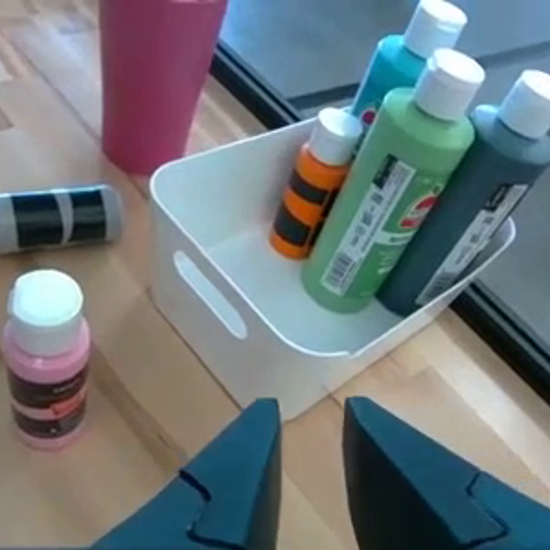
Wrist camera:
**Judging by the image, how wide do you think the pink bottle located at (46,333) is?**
About 1.2 inches, judging by the image.

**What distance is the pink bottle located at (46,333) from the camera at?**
Close to 8.7 inches.

